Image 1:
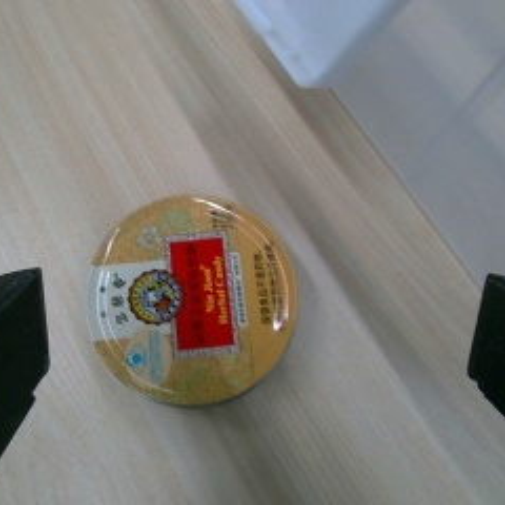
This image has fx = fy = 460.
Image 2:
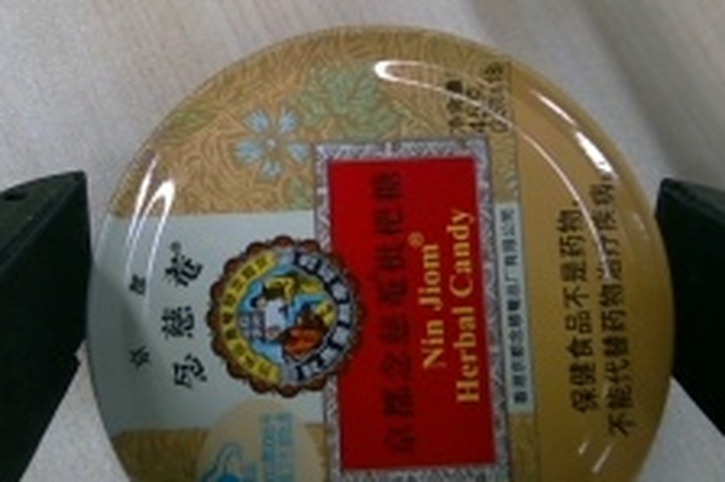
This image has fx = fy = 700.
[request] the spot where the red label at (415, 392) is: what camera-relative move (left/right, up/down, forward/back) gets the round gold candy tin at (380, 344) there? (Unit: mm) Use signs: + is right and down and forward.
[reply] (+4, +6, -1)
